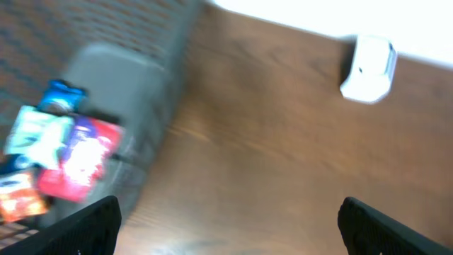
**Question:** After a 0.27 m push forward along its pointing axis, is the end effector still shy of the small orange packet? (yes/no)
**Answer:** no

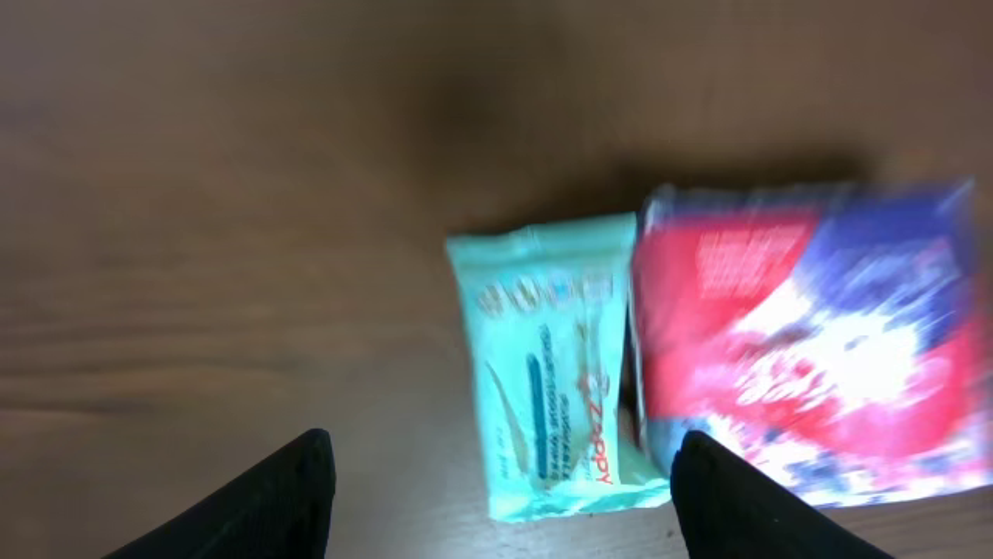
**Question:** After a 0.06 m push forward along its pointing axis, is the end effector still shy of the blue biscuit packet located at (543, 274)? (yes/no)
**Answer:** yes

